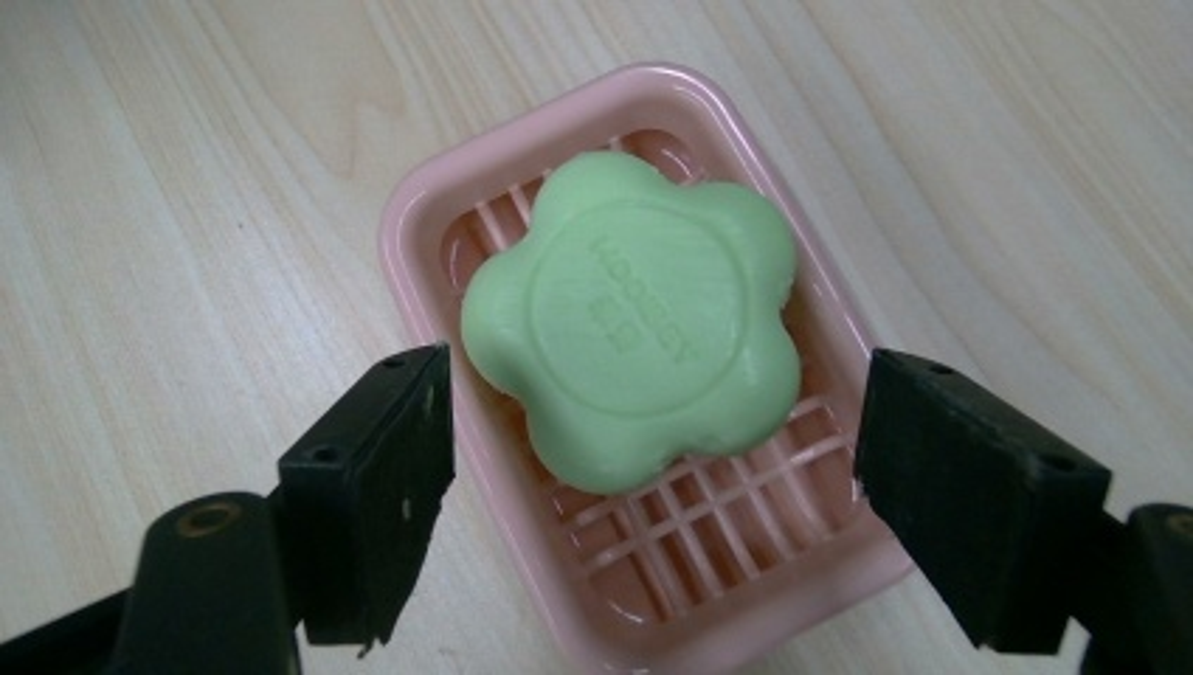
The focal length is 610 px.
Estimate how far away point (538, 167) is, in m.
0.138
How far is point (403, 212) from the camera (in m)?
0.133
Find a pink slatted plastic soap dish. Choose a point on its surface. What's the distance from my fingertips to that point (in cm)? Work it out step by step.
Where the fingertips would meet: at (643, 372), depth ≈ 11.2 cm
Pink slatted plastic soap dish: at (685, 569), depth ≈ 13.8 cm
Ahead = object depth - fingertip depth = 13.8 - 11.2 = 2.6 cm
Right of the fingertips ≈ 1.1 cm
Down from the fingertips ≈ 4.6 cm
Straight-line distance = √(ahead² + right² + down²) = √(2.6² + 1.1² + 4.6²) = 5.4 cm
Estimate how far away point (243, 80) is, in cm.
17.5
